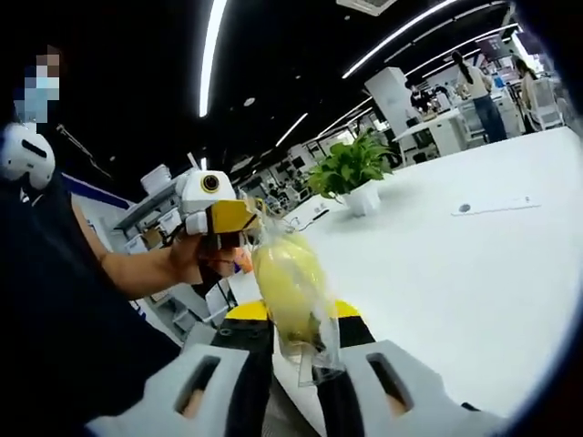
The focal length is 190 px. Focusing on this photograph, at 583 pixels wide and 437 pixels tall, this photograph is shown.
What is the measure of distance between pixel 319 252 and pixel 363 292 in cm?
34.5

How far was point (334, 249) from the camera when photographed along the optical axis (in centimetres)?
67.7

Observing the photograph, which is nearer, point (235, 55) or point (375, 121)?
point (235, 55)

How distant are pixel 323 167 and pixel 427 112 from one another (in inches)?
149.45

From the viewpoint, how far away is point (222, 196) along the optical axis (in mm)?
238

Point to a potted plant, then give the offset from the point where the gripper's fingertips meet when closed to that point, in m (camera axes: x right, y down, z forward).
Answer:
[351, 173], offset (0.209, -0.211, 0.566)

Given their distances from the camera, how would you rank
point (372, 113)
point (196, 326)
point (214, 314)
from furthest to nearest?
1. point (372, 113)
2. point (214, 314)
3. point (196, 326)

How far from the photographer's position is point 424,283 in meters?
0.297

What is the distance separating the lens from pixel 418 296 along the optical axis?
0.280 meters

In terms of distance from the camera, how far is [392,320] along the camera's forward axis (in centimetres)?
27.3

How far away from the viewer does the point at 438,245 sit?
35.3 cm

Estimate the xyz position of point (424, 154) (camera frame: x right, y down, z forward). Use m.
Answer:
(2.627, -1.207, 3.055)

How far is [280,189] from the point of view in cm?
579.8

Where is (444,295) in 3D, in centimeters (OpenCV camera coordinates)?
(26.9, 14.3, 23.6)

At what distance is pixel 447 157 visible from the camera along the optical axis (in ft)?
2.371

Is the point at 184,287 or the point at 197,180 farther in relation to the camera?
the point at 184,287

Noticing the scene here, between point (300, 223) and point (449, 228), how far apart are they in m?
0.995

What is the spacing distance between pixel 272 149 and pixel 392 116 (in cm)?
378.0

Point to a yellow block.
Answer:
[288, 284]

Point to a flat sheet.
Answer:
[496,206]

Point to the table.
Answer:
(455,273)
